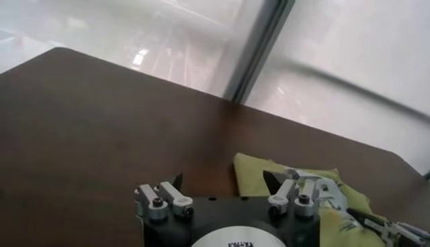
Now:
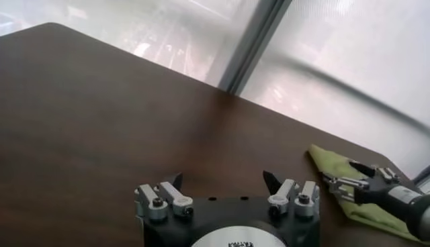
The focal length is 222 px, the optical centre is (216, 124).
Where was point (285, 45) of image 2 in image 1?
[289, 50]
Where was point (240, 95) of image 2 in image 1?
[246, 103]
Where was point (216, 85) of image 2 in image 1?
[221, 94]
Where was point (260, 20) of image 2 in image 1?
[262, 27]
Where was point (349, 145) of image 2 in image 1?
[359, 147]
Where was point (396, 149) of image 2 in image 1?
[406, 145]
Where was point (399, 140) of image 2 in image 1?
[409, 136]
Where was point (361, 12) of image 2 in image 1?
[364, 12]
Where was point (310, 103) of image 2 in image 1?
[316, 105]
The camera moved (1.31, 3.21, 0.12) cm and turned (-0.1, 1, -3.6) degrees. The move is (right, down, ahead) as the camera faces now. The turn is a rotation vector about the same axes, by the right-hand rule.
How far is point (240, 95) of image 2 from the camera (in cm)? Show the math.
In image 1: (246, 103)
Lens distortion: small
Without the rotation = (246, 103) rotated by (0.1, -1, 3.6) degrees = (243, 104)
Parallax in y = 104 - 95 = 9 px, too small to triangulate
Estimated depth ~ 88.8 cm
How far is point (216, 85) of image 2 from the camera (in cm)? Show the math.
In image 1: (221, 94)
Lens distortion: small
Without the rotation = (221, 94) rotated by (0.1, -1, 3.6) degrees = (219, 94)
Parallax in y = 94 - 85 = 9 px, too small to triangulate
Estimated depth ~ 84.7 cm
